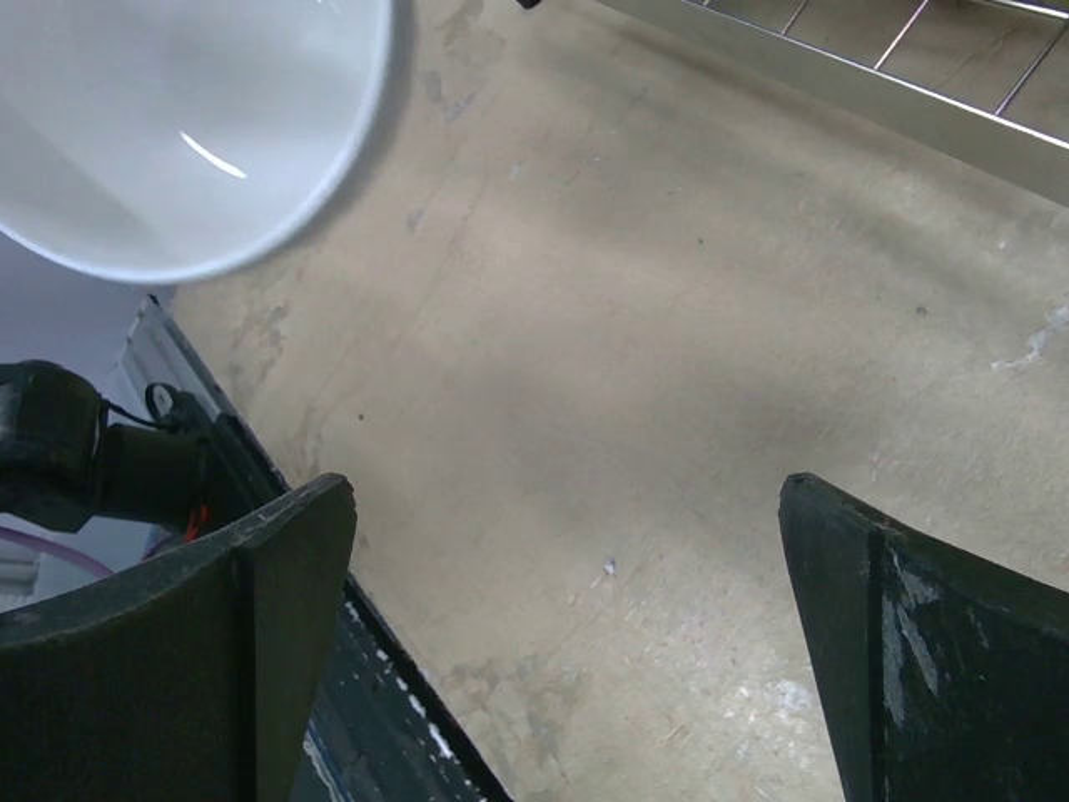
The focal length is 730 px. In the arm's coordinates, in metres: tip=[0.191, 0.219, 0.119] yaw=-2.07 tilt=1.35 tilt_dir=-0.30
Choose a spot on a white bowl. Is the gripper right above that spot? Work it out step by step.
White bowl: at (151, 146)
Spot straight below the gripper: (803, 557)
Error right in the picture: about -0.074 m
Error up in the picture: about 0.086 m
Picture right, in the arm's axes = (cos(yaw), sin(yaw)) = (cos(-2.07), sin(-2.07)) = (-0.479, -0.878)
Picture up, in the arm's axes = (-sin(yaw), cos(yaw)) = (0.878, -0.479)
Move = error right * picture right + error up * picture up = -0.074 * (-0.479, -0.878) + 0.086 * (0.878, -0.479) = (0.111, 0.024) m
Target = tip + move = (0.191, 0.219) + (0.111, 0.024) = (0.302, 0.243) m
Length of the move = sqrt(0.111^2 + 0.024^2) = 0.114 m
Lined up (within 0.02 m)? 0.114 >= 0.02, so no
